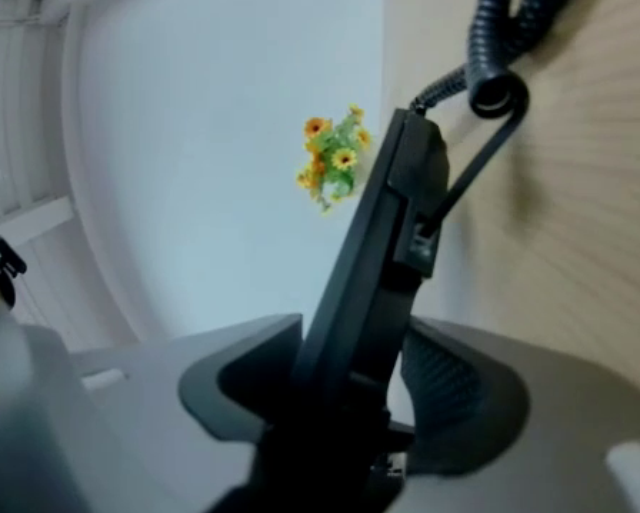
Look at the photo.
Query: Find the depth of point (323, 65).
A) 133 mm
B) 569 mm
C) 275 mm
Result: B
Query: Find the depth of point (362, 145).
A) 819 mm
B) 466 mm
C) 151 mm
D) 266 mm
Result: D
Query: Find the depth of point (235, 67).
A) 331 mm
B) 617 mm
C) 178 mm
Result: B
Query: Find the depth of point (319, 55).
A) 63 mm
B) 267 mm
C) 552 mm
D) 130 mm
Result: C
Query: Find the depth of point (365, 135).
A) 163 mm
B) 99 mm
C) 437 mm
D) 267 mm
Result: D
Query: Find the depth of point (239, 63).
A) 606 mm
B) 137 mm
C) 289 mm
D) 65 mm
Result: A
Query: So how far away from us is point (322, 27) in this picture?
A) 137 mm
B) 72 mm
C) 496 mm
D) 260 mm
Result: C
